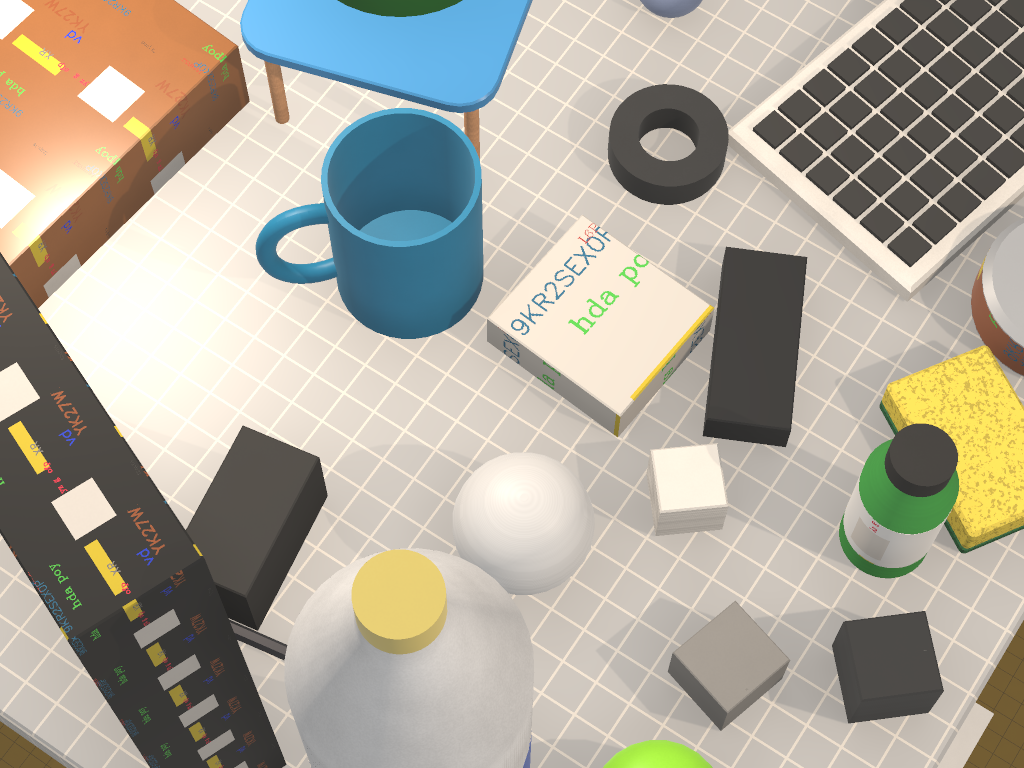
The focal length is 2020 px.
From where the picture was taken, the box at [755, 347] is about 99.6 cm away.
The image puts the block at [887, 667] at a depth of 91.1 cm.
Looking through the camera, pixel [474, 556] is about 92.4 cm away.
From the viewpoint of this photo, the mug at [394, 200] is 103.7 cm away.
Seen from the camera, pixel [379, 124] lies at a depth of 96.9 cm.
In the real scene, the mug at [394, 200] and pixel [379, 124] are separated by 7.5 cm, point to point.
In this image, the depth of pixel [800, 127] is roughly 105.8 cm.
